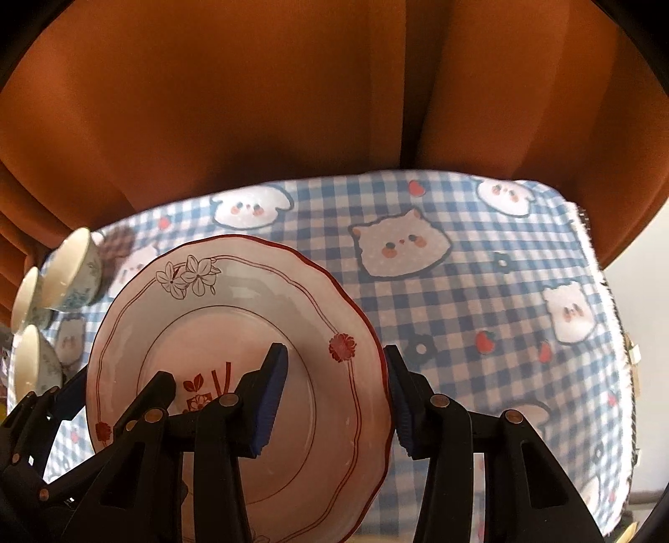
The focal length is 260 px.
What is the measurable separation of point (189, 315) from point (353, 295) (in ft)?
0.478

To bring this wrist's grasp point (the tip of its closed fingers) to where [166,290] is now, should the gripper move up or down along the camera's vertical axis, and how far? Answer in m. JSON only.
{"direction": "up", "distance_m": 0.035}

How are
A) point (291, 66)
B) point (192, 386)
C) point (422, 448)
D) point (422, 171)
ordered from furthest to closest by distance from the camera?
point (422, 171) > point (291, 66) > point (192, 386) > point (422, 448)

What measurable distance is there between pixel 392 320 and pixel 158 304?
0.181 metres

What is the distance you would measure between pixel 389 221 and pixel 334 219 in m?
0.062

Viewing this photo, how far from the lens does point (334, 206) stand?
0.286 m

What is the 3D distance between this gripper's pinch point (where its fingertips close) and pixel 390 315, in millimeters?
106

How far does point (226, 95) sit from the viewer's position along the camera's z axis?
189 millimetres

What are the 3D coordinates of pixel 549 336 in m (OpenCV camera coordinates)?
(0.229, 0.053, 0.196)

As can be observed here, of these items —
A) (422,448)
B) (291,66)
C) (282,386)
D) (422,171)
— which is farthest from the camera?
(422,171)

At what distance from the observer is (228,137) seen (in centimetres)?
23.9

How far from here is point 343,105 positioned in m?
0.214

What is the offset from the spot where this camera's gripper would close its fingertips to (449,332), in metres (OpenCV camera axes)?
(0.103, 0.004, 0.081)

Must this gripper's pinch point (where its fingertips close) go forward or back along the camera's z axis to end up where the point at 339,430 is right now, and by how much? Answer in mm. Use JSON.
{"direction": "back", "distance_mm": 33}

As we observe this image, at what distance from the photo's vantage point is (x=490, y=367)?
19.1cm

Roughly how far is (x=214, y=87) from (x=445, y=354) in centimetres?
33.3

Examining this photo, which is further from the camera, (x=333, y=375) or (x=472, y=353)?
(x=472, y=353)

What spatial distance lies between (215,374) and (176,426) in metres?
0.061

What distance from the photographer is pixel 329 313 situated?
103mm

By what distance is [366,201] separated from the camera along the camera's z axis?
0.934ft

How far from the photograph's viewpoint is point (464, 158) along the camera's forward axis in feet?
0.914

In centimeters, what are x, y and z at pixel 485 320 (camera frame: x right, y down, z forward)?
(14.5, 3.3, 21.2)

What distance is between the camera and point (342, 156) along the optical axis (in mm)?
277

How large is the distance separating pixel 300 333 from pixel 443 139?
0.954ft

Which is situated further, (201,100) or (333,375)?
(201,100)

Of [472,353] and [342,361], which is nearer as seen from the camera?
[342,361]

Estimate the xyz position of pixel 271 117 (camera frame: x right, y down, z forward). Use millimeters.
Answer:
(-63, -178, 223)
